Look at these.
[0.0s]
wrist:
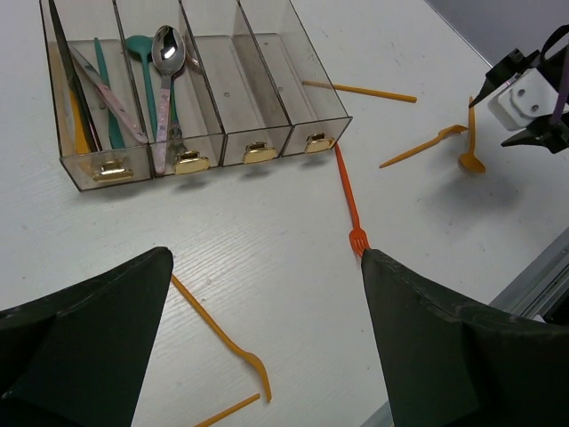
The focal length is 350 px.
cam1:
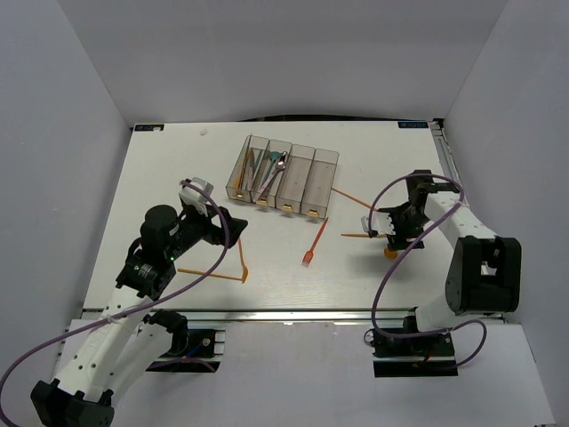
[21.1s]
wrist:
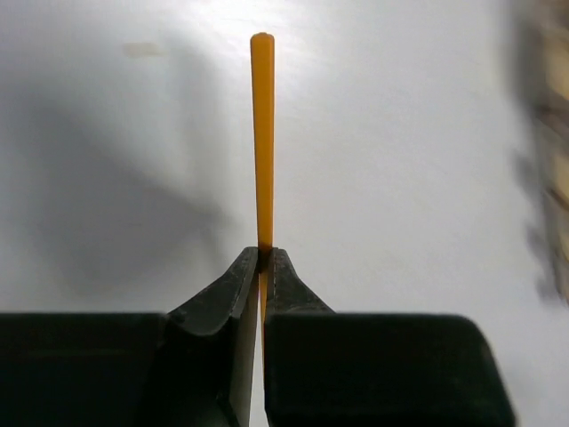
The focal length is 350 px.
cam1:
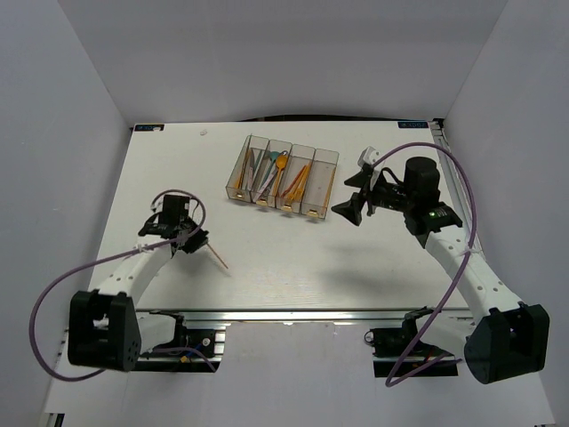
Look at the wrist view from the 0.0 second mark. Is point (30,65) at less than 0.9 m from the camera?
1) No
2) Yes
2
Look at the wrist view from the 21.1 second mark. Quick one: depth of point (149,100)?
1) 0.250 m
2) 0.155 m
2
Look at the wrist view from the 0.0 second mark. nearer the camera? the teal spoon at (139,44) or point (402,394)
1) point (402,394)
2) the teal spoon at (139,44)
1
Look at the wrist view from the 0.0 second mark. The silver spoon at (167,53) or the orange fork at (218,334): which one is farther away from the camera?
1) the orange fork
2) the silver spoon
2
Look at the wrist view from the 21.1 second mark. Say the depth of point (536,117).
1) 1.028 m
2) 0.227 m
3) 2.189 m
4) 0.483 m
2
